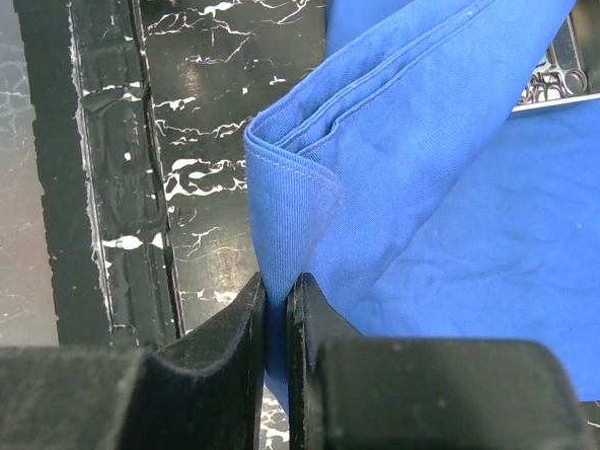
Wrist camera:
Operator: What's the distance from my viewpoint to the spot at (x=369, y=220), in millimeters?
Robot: 180 mm
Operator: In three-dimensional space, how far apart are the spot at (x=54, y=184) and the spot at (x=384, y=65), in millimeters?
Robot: 373 mm
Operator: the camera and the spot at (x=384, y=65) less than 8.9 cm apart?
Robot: no
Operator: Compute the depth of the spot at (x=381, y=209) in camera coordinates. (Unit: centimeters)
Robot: 18.6 cm
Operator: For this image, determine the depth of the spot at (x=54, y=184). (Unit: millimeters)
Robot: 409 mm
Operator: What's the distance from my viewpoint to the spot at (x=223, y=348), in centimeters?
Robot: 7.6 cm
